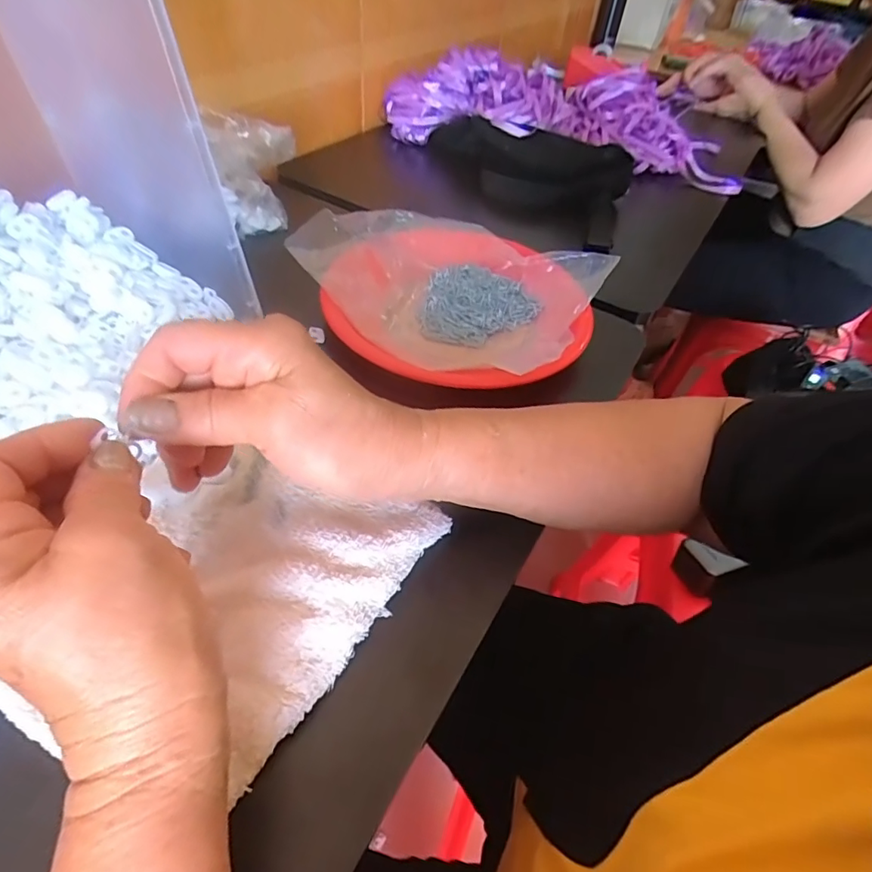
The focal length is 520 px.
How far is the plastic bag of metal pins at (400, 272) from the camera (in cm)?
46.6
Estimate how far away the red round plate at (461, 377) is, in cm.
45.6
